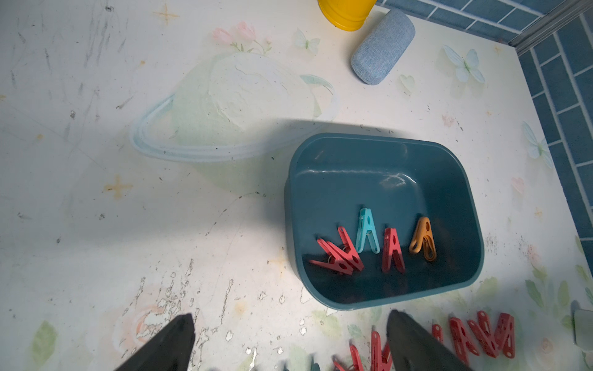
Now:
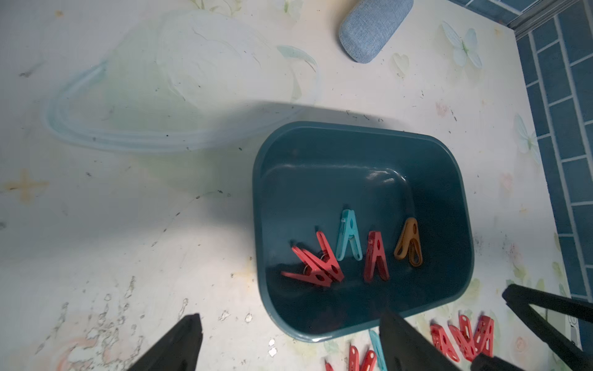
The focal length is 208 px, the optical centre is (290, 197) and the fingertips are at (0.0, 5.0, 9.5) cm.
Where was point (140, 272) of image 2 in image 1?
[196, 255]
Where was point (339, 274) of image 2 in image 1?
[359, 263]
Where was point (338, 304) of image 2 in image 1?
[361, 288]
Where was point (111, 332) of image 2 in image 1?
[175, 303]
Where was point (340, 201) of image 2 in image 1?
[358, 201]
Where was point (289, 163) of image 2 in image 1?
[313, 169]
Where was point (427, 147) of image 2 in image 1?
[435, 153]
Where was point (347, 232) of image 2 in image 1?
[365, 227]
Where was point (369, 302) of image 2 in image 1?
[388, 288]
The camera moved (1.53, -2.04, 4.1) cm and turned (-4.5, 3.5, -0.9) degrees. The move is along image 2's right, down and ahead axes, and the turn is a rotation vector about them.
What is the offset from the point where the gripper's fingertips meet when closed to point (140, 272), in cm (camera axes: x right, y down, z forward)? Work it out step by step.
In image 1: (196, 255)
Lens distortion: small
Corrected for the turn = (196, 255) rotated by (4.5, -3.5, 0.9) degrees = (181, 238)
Shift in x = 181 - 140 = 41 px
Pixels from centre = 181 - 290 = -109 px
Depth = (focal length * move right - pixels from centre * move ahead) / shift = (208 * 1.53 - (-109) * 4.1) / 41 = (318.24 - (-446.9)) / 41 = 765.14 / 41 = 18.7 cm
Right of the camera ≈ -13.5 cm
Down from the camera ≈ 6.2 cm
Offset = (right, down, depth) - fingertips = (-13.5, 6.2, 18.7) - (0.0, 5.0, 9.5) = (-13.5, 1.2, 9.2) cm
Between the fingers? no
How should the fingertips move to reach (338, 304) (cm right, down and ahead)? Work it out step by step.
In image 1: (361, 288)
Lens distortion: small
Corrected for the turn = (361, 288) rotated by (4.5, -3.5, 0.9) degrees = (344, 269)
Shift in y = 269 - 304 = -35 px
Pixels from centre = 269 - 197 = 72 px
Depth = (focal length * move down - pixels from centre * move ahead) / shift = (208 * (-2.04) - 72 * 4.1) / (-35) = (-424.32 - 295.2) / (-35) = -719.52 / (-35) = 20.6 cm
Right of the camera ≈ 4.8 cm
Down from the camera ≈ 9.9 cm
Offset = (right, down, depth) - fingertips = (4.8, 9.9, 20.6) - (0.0, 5.0, 9.5) = (4.8, 4.9, 11.1) cm
Between the fingers? no
